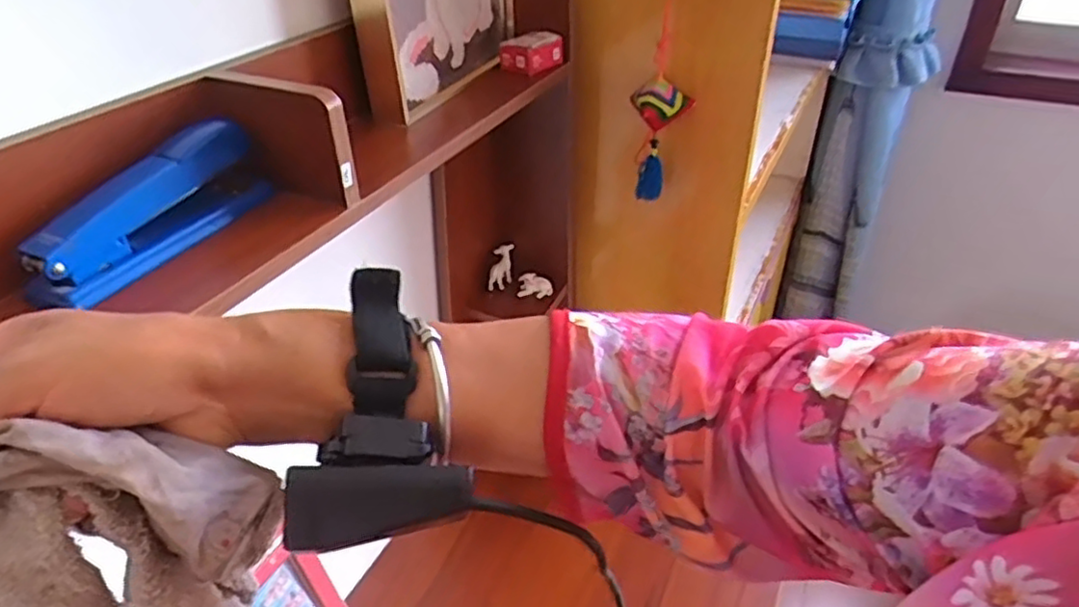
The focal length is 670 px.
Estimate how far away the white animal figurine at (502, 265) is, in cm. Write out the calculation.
Opposite edges: (503, 243), (499, 290)
Real span ~ 6.0 cm
Span in pixels = sqrt((503 - 499)**2 + (290 - 243)**2) = 47 px
Depth = focal length * real span / span in pixels = 670 * 6.0 / 47 = 85.5 cm
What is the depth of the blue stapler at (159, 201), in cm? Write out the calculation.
Opposite edges: (26, 292), (249, 147)
Real span ~ 15.8 cm
Span in pixels = sqrt((249 - 26)**2 + (292 - 147)**2) = 266 px
Depth = focal length * real span / span in pixels = 670 * 15.8 / 266 = 39.8 cm
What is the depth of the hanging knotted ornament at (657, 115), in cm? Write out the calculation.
Opposite edges: (675, 86), (636, 198)
Real span ~ 13.0 cm
Span in pixels = sqrt((675 - 636)**2 + (198 - 86)**2) = 119 px
Depth = focal length * real span / span in pixels = 670 * 13.0 / 119 = 73.2 cm
